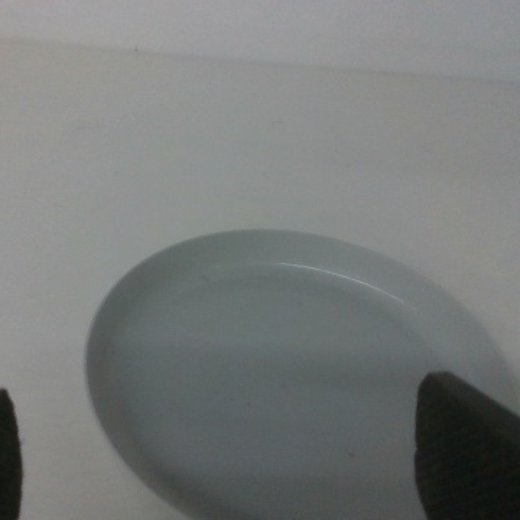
Prompt: Give the straight-line distance between the grey-blue bowl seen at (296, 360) and the tool tip. (in inches) A rough figure will do.
Response: ~7 in

